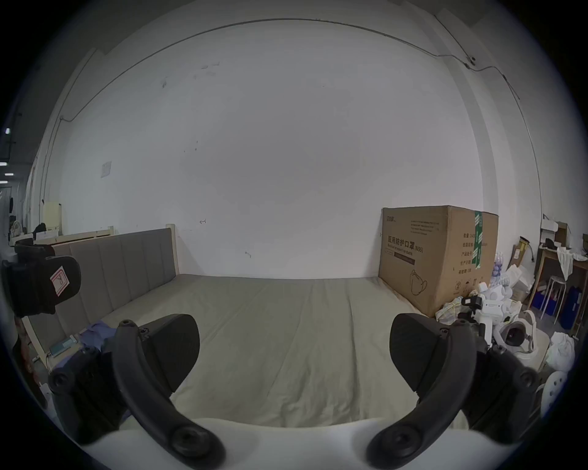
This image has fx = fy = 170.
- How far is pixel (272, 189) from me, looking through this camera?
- 42.6 inches
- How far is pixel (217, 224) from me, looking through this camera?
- 43.6 inches
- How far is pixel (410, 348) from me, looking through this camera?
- 2.4 inches
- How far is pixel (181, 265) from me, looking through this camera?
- 44.7 inches
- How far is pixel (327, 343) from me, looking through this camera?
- 19.7 inches
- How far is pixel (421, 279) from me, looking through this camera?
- 26.3 inches
